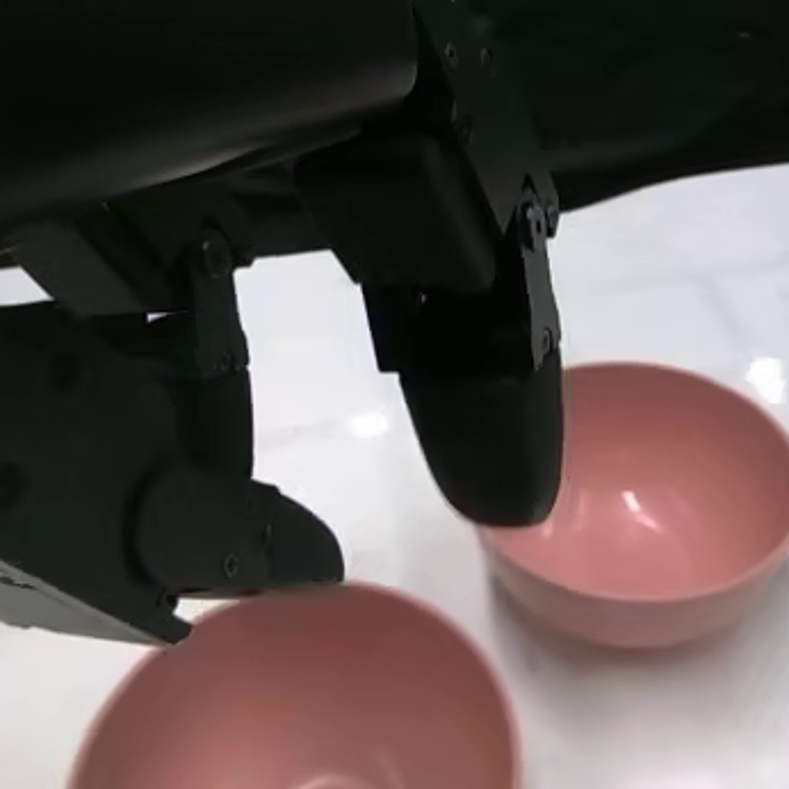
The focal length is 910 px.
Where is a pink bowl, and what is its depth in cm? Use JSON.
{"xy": [327, 730], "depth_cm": 28.4}
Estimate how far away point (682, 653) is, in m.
0.317
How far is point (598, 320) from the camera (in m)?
0.490
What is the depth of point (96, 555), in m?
0.093
